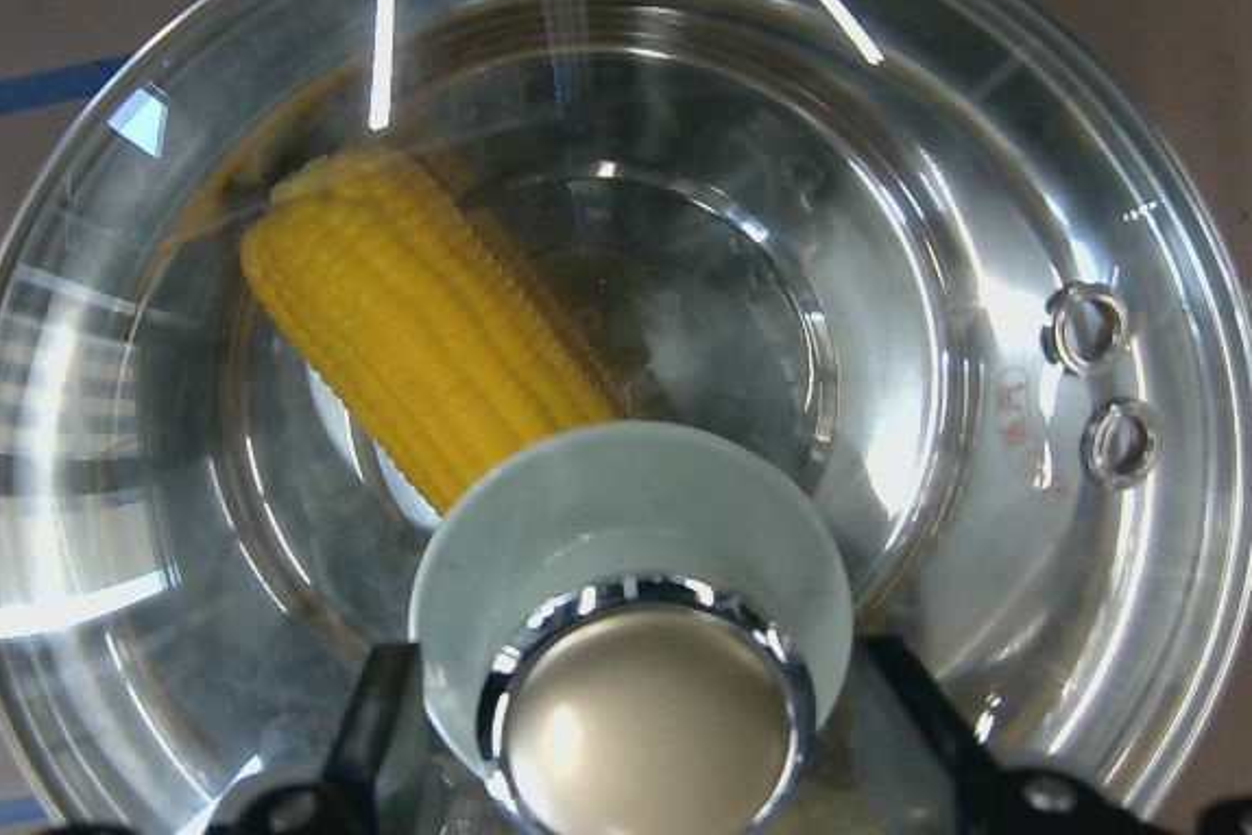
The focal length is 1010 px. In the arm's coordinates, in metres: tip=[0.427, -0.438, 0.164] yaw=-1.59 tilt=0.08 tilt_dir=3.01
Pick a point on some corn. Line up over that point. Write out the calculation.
Corn: at (459, 365)
Spot straight below the gripper: (635, 683)
Gap right in the picture ≈ -0.035 m
Gap up in the picture ≈ 0.036 m
Picture right, in the arm's axes = (cos(yaw), sin(yaw)) = (cos(-1.59), sin(-1.59)) = (-0.019, -1.000)
Picture up, in the arm's axes = (-sin(yaw), cos(yaw)) = (1.000, -0.019)
Move = gap right × picture right + gap up × picture up = -0.035 × (-0.019, -1.000) + 0.036 × (1.000, -0.019) = (0.037, 0.034) m
New position = tip + move = (0.427, -0.438) + (0.037, 0.034) = (0.464, -0.404) m
Distance to move = √(0.037² + 0.034²) = 0.050 m
Already lined up (within 0.02 m)? 0.050 ≥ 0.02, so no
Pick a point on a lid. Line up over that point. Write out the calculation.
Lid: at (847, 223)
Spot straight below the gripper: (635, 683)
Gap right in the picture ≈ 0.060 m
Gap up in the picture ≈ 0.063 m
Picture right, in the arm's axes = (cos(yaw), sin(yaw)) = (cos(-1.59), sin(-1.59)) = (-0.019, -1.000)
Picture up, in the arm's axes = (-sin(yaw), cos(yaw)) = (1.000, -0.019)
Move = gap right × picture right + gap up × picture up = 0.060 × (-0.019, -1.000) + 0.063 × (1.000, -0.019) = (0.062, -0.061) m
New position = tip + move = (0.427, -0.438) + (0.062, -0.061) = (0.489, -0.499) m
Distance to move = √(0.062² + (-0.061)²) = 0.087 m
Already lined up (within 0.02 m)? 0.087 ≥ 0.02, so no
